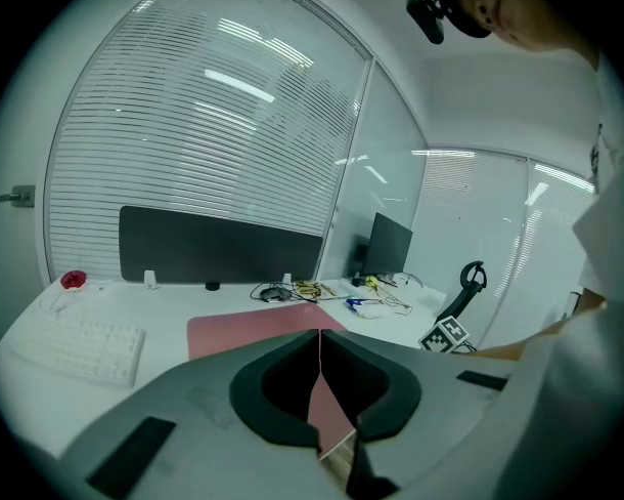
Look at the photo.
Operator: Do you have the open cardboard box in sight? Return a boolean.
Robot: false
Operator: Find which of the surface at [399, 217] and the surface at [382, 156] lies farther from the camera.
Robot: surface at [399, 217]
